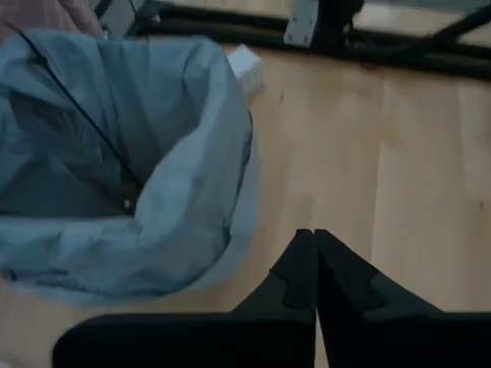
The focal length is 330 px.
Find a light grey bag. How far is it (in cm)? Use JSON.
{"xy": [77, 251], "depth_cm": 20.5}
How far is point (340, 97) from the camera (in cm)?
57.0
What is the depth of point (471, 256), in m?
0.435
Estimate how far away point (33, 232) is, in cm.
20.3
